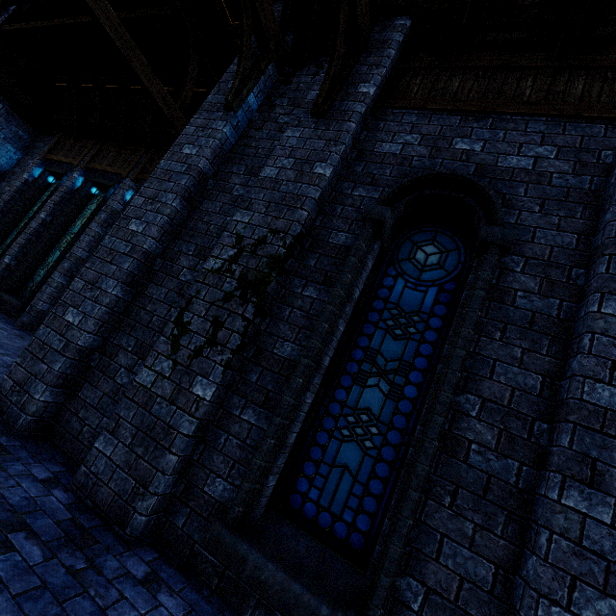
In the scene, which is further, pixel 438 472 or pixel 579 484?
pixel 438 472

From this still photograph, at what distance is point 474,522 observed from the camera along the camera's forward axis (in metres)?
2.40

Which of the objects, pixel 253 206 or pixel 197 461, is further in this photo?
pixel 253 206

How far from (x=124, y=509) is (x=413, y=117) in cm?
565

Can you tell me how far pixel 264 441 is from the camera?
279 centimetres

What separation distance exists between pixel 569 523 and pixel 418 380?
153cm

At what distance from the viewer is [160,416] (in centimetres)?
315

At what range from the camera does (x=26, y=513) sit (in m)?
2.53

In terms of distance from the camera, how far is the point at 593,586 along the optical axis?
6.25 feet

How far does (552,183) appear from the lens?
3314mm

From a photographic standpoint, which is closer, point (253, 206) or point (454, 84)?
point (253, 206)

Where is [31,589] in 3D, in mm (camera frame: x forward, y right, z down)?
(1961, -1762, 1792)

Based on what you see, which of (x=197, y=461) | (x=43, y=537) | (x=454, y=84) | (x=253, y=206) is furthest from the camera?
(x=454, y=84)

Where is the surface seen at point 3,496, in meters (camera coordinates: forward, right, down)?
(2.60, -2.57, 1.59)

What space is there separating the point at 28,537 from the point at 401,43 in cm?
707

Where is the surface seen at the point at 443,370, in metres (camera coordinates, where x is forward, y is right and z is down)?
(2.73, 1.20, 0.55)

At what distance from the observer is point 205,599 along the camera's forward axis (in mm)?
2551

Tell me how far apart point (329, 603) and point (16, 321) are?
37.7 ft

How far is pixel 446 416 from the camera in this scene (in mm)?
2516

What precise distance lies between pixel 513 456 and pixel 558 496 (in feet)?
1.27

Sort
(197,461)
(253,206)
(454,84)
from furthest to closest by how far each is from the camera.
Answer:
1. (454,84)
2. (253,206)
3. (197,461)

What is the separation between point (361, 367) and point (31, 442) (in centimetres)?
393

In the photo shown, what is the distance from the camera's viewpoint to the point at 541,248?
308 centimetres
